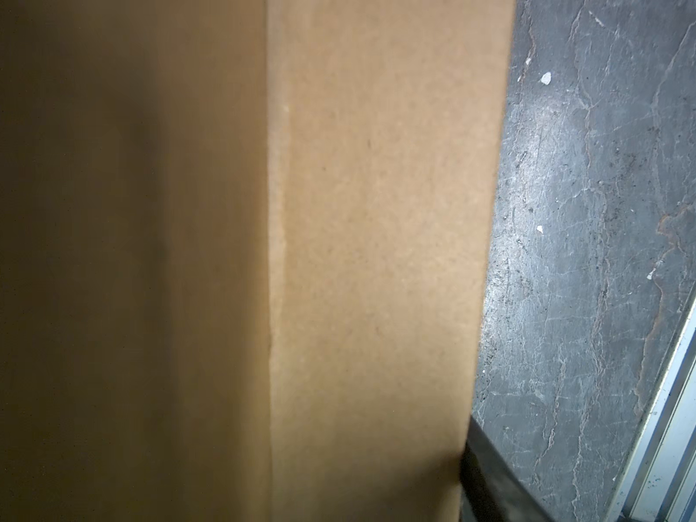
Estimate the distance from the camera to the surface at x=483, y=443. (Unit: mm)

62

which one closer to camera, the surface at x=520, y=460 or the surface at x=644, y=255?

surface at x=644, y=255

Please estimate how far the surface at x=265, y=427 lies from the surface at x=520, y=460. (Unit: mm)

278

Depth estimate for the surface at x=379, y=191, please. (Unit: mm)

57

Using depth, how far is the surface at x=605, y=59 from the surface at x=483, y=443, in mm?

252

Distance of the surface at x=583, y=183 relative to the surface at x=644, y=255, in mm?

70

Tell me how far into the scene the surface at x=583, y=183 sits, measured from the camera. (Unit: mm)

200

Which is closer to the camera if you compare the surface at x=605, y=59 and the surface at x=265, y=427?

surface at x=265, y=427

